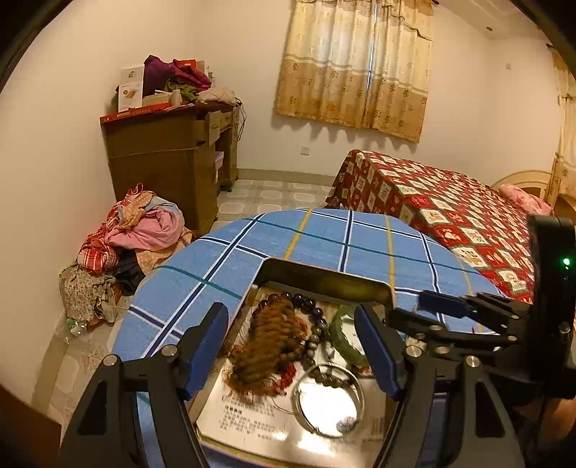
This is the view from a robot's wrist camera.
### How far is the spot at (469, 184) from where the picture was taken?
The depth is 1161 millimeters.

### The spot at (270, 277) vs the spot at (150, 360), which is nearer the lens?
The spot at (150, 360), it seems.

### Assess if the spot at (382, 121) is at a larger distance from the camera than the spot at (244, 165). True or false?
False

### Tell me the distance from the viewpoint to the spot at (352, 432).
Its depth is about 134 millimeters.

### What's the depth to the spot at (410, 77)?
Approximately 1434 millimeters.

